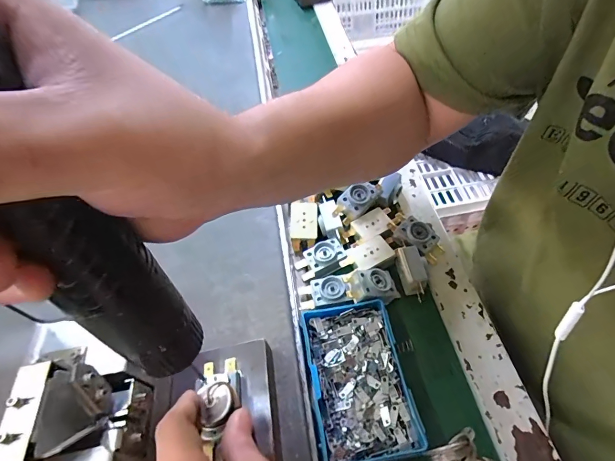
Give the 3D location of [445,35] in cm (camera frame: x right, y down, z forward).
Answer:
(9.7, -13.5, 24.3)

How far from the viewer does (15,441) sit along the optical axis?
0.165 metres

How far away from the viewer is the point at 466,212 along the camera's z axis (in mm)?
638

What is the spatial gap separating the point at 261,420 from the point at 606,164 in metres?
0.269

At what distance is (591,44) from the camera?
7.90 inches

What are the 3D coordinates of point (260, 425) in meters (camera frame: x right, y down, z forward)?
(-0.029, 0.123, 0.229)

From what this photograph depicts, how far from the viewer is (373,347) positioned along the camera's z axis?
0.945 ft

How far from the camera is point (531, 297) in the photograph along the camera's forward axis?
11.53 inches

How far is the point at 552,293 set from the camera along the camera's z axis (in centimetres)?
27.1

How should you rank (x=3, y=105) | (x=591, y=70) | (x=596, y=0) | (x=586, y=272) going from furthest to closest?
(x=586, y=272) > (x=591, y=70) > (x=596, y=0) > (x=3, y=105)

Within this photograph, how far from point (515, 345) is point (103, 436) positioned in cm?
32.2

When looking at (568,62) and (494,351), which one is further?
(494,351)

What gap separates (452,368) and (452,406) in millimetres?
33

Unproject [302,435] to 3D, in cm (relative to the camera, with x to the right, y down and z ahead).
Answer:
(-0.2, 14.2, 24.9)

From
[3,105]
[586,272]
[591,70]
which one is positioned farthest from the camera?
[586,272]

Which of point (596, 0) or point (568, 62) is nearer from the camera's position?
point (596, 0)

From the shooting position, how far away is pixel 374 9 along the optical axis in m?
1.152

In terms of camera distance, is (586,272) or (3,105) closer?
(3,105)

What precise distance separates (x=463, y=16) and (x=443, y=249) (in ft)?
0.657

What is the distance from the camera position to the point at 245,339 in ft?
0.948

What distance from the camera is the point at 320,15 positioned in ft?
2.261

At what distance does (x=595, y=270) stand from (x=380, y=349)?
164 millimetres

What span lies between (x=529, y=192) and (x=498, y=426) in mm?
183
